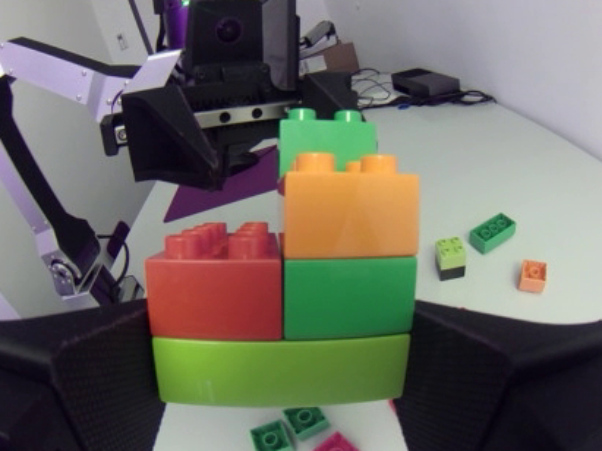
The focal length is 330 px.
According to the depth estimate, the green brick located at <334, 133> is 4.3 in from the camera.
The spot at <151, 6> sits 81.1 in from the camera.
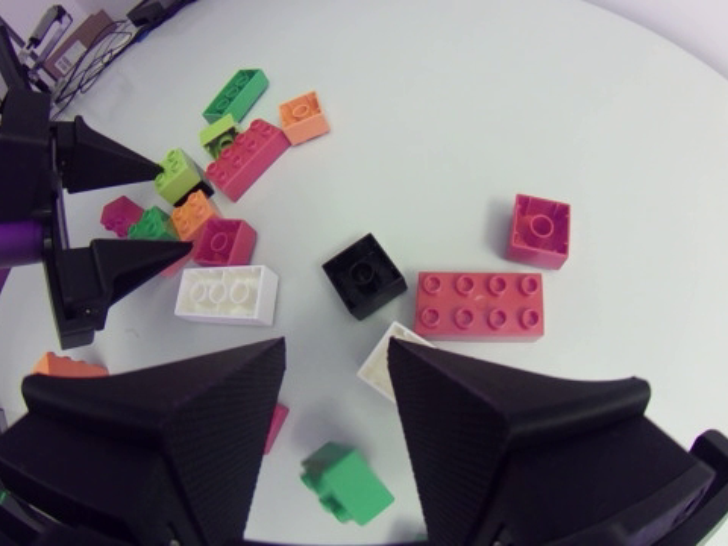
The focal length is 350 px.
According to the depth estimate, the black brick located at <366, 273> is 7.1 in from the camera.
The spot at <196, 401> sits 2.2 in from the camera.
